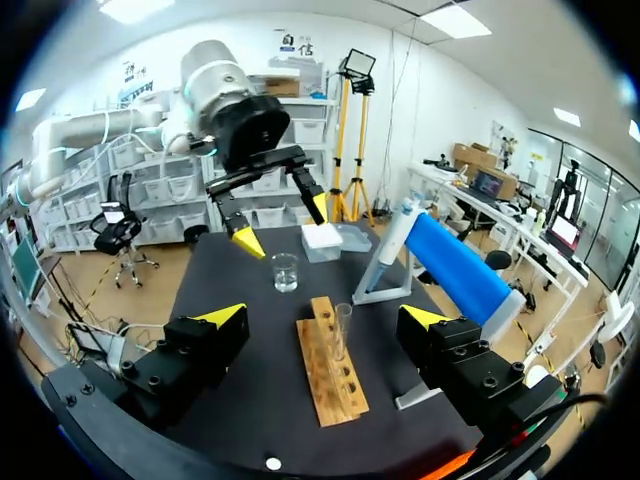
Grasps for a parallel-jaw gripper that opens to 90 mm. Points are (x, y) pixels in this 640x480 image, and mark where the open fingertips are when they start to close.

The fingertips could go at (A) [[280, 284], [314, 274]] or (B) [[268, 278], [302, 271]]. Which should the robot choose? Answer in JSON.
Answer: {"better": "B", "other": "slips"}

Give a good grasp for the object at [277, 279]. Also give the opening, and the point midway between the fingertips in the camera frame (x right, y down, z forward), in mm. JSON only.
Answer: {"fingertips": [[271, 277], [299, 273]], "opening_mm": 71, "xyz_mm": [-94, 104, 506]}

